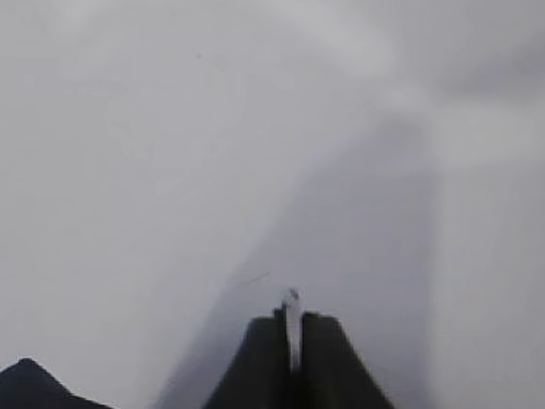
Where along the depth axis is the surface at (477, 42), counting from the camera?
26.3 centimeters or so.
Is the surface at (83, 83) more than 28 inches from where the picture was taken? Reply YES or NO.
NO
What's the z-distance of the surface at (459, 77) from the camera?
It's 26.3 centimeters away.
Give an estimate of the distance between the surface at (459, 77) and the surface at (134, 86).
14.7 centimeters
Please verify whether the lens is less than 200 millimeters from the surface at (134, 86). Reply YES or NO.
NO
